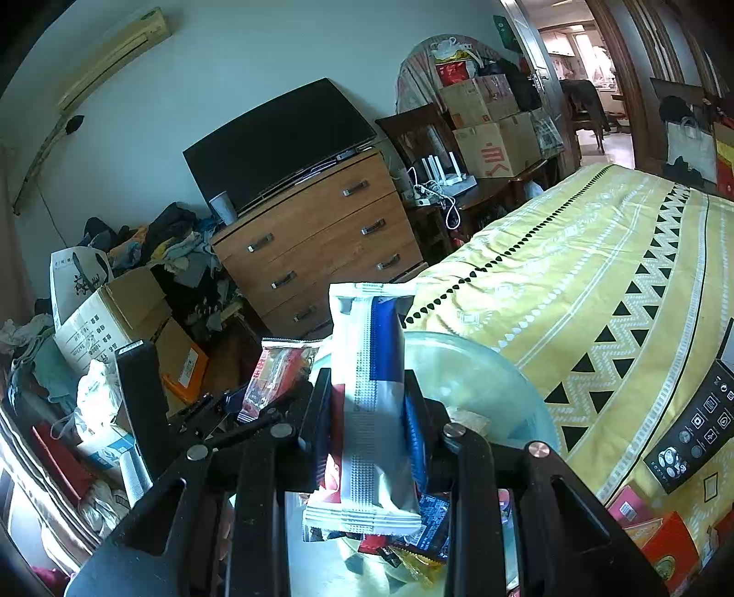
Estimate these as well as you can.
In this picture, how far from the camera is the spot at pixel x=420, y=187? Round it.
123 centimeters

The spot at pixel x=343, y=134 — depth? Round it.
112 centimeters

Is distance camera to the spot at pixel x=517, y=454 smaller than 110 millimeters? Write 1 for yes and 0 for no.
1

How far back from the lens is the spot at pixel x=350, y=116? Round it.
112 centimeters

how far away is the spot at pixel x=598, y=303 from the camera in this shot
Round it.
37 centimeters

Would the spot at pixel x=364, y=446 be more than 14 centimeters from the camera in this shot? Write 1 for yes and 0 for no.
0

